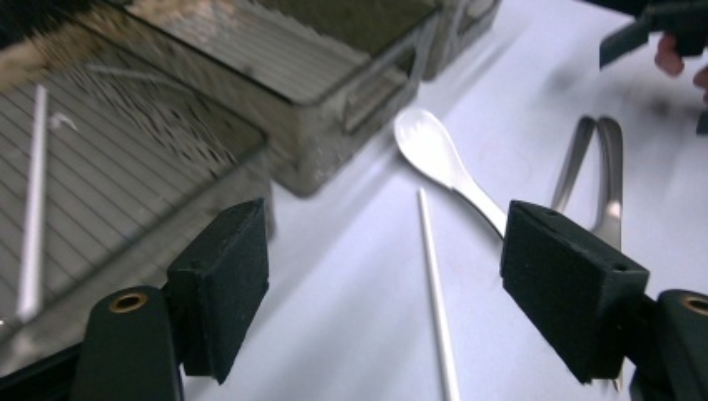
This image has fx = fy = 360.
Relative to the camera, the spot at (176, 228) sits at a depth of 5 inches.
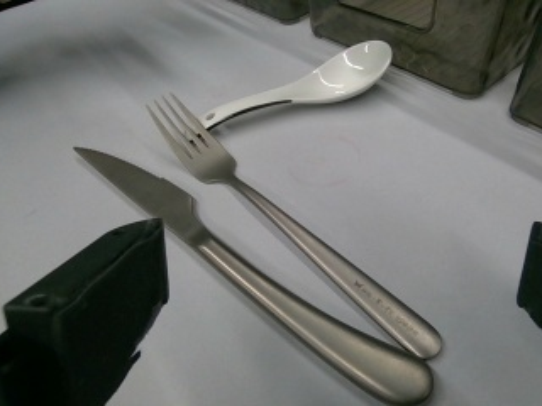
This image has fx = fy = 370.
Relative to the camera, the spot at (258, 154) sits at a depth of 8 inches.
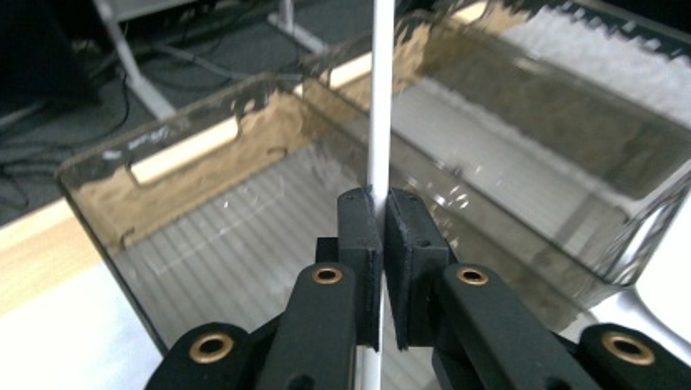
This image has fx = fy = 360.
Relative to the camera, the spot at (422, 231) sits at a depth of 3 inches.
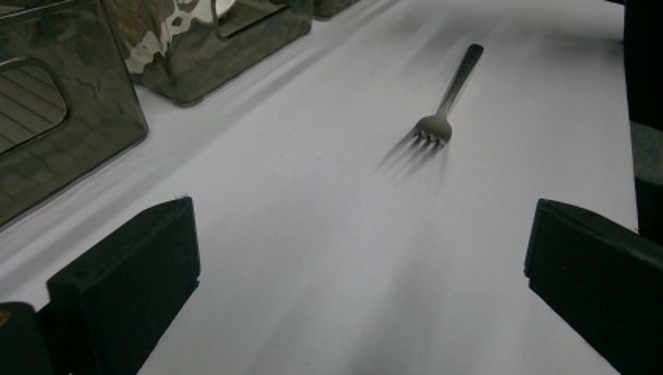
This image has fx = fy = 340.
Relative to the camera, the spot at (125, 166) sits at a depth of 7 inches.
